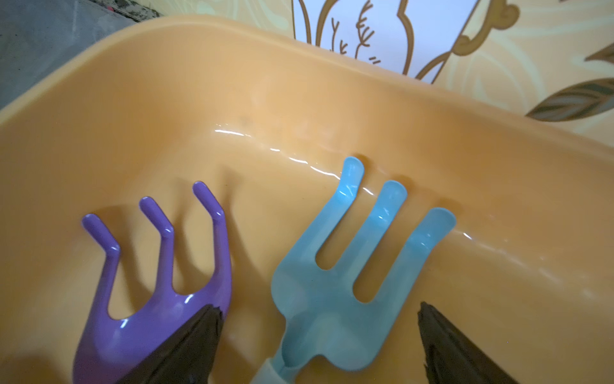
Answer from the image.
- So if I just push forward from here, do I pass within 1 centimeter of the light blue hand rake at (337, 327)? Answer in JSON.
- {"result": false}
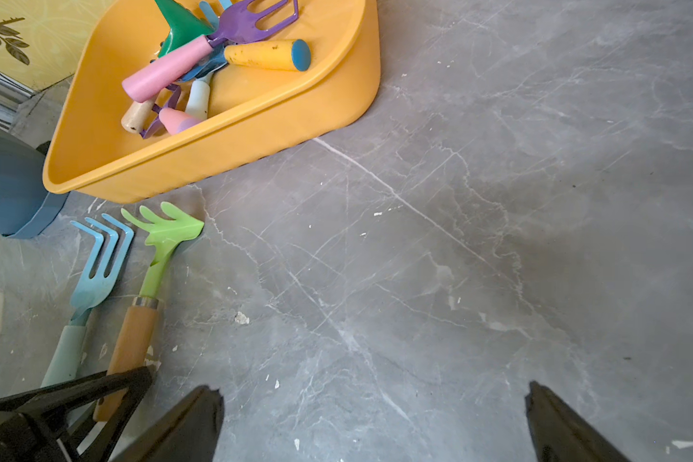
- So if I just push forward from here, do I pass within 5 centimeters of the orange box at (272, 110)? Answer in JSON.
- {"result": false}
